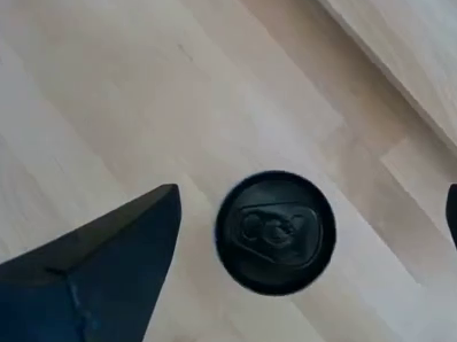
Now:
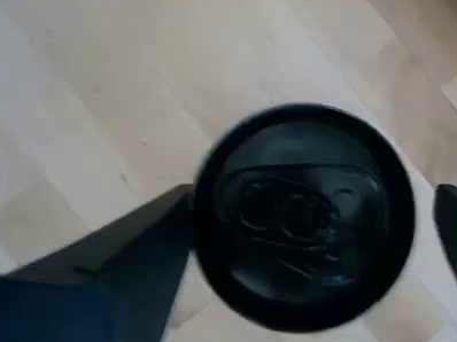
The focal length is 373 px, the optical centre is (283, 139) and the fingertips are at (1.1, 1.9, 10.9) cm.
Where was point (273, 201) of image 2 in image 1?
[259, 223]
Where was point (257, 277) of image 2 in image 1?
[251, 269]
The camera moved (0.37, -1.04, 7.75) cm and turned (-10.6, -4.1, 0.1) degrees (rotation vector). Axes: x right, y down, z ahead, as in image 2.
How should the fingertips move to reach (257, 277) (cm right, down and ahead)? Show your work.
Match in image 1: (251, 269)
Lens distortion: small
Corrected for the turn = (251, 269) rotated by (10.6, 4.1, -0.1) degrees = (279, 195)
Shift in y = 195 - 277 = -82 px
Pixels from centre = 195 - 139 = 56 px
Depth = (focal length · move down - pixels from centre · move ahead) / shift = (373 · (-1.04) - 56 · 7.75) / (-82) = (-387.92 - 434) / (-82) = -821.92 / (-82) = 10.0 cm
Right of the camera = (x - centre x) · depth / focal length = (257 - 283) · 10.0 / 373 = -0.7 cm
Down from the camera = (y - centre y) · depth / focal length = (277 - 139) · 10.0 / 373 = 3.7 cm
Offset = (right, down, depth) - fingertips = (-0.7, 3.7, 10.0) - (1.1, 1.9, 10.9) = (-1.8, 1.8, -0.9) cm
Would the fingertips close on that exact spot? maybe
